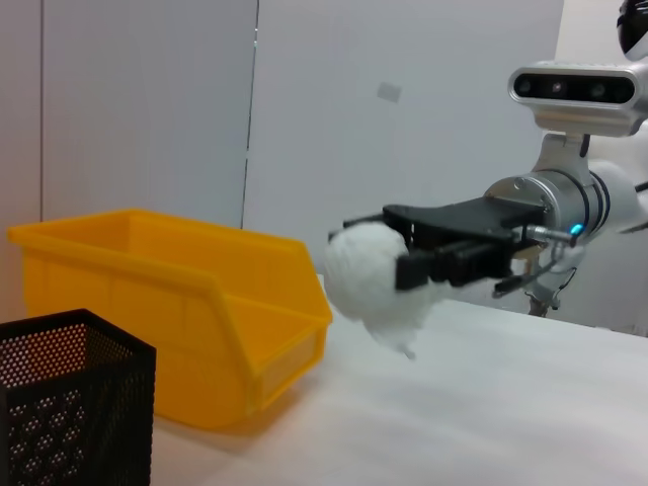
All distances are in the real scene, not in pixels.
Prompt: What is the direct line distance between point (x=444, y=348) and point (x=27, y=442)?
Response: 18.2 inches.

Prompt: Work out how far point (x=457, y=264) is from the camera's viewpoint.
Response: 12.4 inches.

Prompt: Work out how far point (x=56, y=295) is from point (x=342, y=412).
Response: 9.3 inches.

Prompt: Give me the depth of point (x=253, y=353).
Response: 21.1 inches.

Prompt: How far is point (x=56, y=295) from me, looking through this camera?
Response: 18.2 inches.

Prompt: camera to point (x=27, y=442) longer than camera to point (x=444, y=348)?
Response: Nope.

